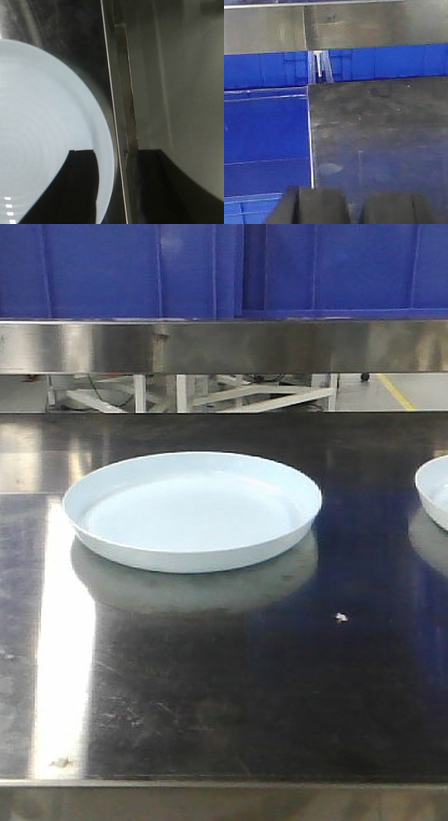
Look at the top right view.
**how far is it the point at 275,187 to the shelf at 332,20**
About 60.7 centimeters.

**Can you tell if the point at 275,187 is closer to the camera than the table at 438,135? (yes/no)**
No

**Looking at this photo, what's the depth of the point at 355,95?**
I'd estimate 62.2 centimeters.

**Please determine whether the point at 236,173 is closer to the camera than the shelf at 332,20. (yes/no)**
No

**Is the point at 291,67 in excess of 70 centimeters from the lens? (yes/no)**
Yes

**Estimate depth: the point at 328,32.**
61.3 centimeters from the camera.

